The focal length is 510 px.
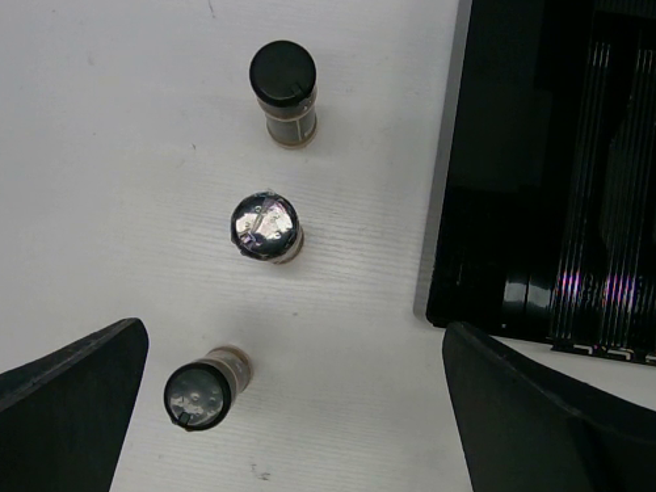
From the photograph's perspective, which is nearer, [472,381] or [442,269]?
[472,381]

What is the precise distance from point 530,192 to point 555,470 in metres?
0.36

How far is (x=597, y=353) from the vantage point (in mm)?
367

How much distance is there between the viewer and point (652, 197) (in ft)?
1.34

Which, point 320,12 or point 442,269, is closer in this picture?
point 442,269

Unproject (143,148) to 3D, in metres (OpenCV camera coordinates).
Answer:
(-0.150, -0.079, 0.416)

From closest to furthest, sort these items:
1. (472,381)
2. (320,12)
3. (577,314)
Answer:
(472,381) → (577,314) → (320,12)

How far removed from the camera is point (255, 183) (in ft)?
1.36

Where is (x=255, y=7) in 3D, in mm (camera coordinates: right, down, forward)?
(-60, -196, 428)

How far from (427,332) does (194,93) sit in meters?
0.27

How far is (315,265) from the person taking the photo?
0.41m

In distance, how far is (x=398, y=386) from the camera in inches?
15.85

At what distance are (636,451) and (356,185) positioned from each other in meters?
0.36

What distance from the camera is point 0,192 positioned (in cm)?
41.2

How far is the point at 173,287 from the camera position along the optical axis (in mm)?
407

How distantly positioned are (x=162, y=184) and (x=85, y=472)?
0.33m

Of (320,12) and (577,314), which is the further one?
(320,12)

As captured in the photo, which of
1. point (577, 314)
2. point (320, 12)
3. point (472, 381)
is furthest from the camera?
point (320, 12)

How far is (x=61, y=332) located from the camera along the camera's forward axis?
15.85 inches

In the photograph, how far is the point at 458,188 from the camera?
0.41 meters

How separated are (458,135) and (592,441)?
0.36 metres

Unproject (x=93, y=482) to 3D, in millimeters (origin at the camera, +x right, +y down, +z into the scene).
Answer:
(-53, 53, 111)

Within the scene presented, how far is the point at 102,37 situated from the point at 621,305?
1.535ft
